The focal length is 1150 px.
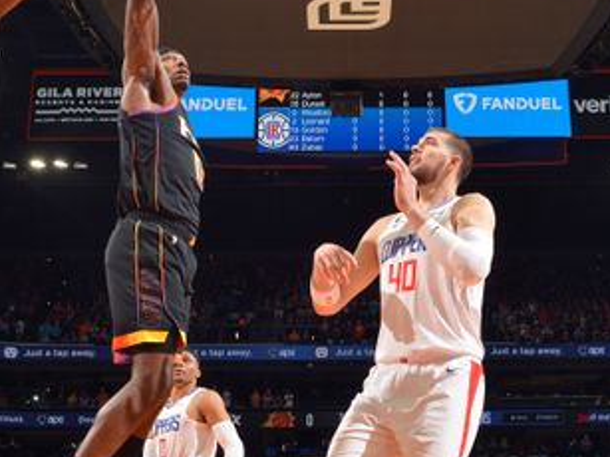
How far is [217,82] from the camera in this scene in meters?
9.97

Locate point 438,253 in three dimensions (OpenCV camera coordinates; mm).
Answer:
(528, 98, 4520)

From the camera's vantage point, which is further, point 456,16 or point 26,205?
point 26,205

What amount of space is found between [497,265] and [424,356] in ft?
102

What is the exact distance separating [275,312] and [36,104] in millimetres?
11073

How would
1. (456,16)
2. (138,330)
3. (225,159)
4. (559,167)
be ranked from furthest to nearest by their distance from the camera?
(559,167), (225,159), (456,16), (138,330)

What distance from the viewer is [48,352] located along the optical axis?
32.1 metres

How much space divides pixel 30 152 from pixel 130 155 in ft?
78.0

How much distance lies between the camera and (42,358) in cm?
3209

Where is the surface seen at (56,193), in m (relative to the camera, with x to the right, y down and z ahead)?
(-6.79, -0.96, 32.05)

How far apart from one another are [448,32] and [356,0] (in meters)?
0.86

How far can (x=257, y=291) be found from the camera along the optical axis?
34.1 meters

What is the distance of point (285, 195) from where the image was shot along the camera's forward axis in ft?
105

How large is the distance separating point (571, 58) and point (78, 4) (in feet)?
13.6

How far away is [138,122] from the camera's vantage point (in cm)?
575

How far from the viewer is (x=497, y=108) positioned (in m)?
22.8

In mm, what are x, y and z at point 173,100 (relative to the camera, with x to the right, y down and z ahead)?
(-662, -652, 5879)

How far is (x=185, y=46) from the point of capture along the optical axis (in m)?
9.66

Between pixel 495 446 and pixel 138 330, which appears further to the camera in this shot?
pixel 495 446

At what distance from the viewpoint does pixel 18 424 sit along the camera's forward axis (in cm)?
3197

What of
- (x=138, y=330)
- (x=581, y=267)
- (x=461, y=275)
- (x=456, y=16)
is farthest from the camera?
(x=581, y=267)

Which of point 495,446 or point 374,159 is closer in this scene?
point 374,159

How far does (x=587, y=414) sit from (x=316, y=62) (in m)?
23.8
